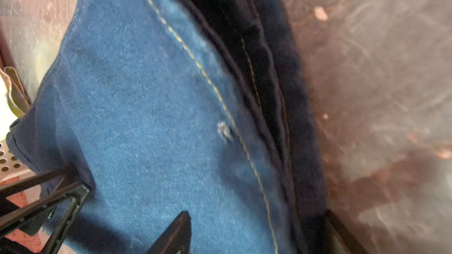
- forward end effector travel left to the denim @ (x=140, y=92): 4.7 centimetres
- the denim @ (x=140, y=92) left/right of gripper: Left
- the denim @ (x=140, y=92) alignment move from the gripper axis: Left 6.4 centimetres, up 4.2 centimetres
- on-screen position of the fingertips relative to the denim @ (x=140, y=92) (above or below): Below
